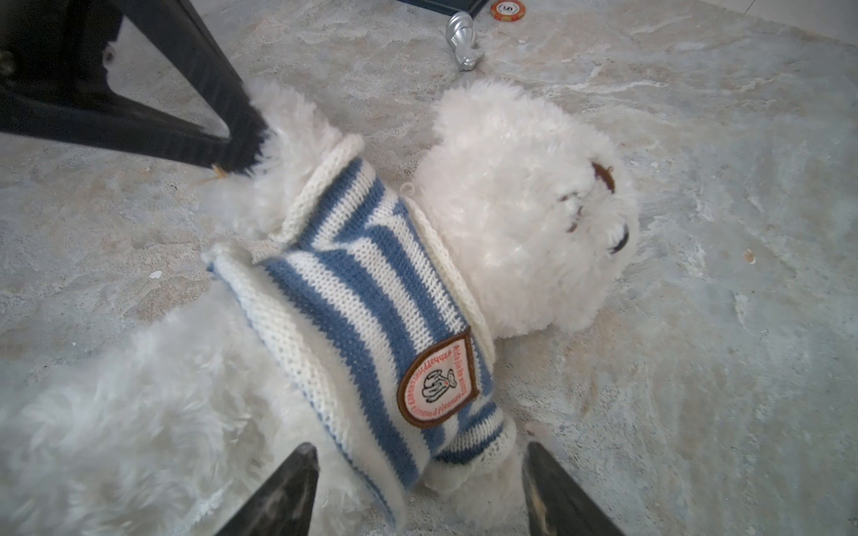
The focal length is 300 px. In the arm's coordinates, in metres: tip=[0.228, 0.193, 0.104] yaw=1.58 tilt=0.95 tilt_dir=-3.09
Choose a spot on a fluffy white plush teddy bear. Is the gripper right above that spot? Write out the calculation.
Fluffy white plush teddy bear: at (332, 347)
Going straight down, the gripper lands at: (413, 460)
Gap right in the image ~ -0.026 m
Gap up in the image ~ 0.031 m
Image right, in the arm's axes = (cos(yaw), sin(yaw)) = (cos(1.58), sin(1.58)) = (-0.009, 1.000)
Image up, in the arm's axes = (-sin(yaw), cos(yaw)) = (-1.000, -0.009)
Move = gap right * image right + gap up * image up = -0.026 * (-0.009, 1.000) + 0.031 * (-1.000, -0.009) = (-0.031, -0.026) m
Target = tip + move = (0.228, 0.193) + (-0.031, -0.026) = (0.197, 0.167) m
Distance to move = sqrt((-0.031)**2 + (-0.026)**2) = 0.040 m
Lined up (within 0.02 m)? 0.040 >= 0.02, so no
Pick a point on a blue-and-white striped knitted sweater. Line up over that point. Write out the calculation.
Blue-and-white striped knitted sweater: at (355, 274)
Going straight down, the gripper lands at: (413, 460)
Gap right in the image ~ -0.018 m
Gap up in the image ~ 0.055 m
Image right, in the arm's axes = (cos(yaw), sin(yaw)) = (cos(1.58), sin(1.58)) = (-0.009, 1.000)
Image up, in the arm's axes = (-sin(yaw), cos(yaw)) = (-1.000, -0.009)
Move = gap right * image right + gap up * image up = -0.018 * (-0.009, 1.000) + 0.055 * (-1.000, -0.009) = (-0.055, -0.018) m
Target = tip + move = (0.228, 0.193) + (-0.055, -0.018) = (0.173, 0.175) m
Distance to move = sqrt((-0.055)**2 + (-0.018)**2) = 0.058 m
Lined up before moving (within 0.02 m)? 0.058 >= 0.02, so no
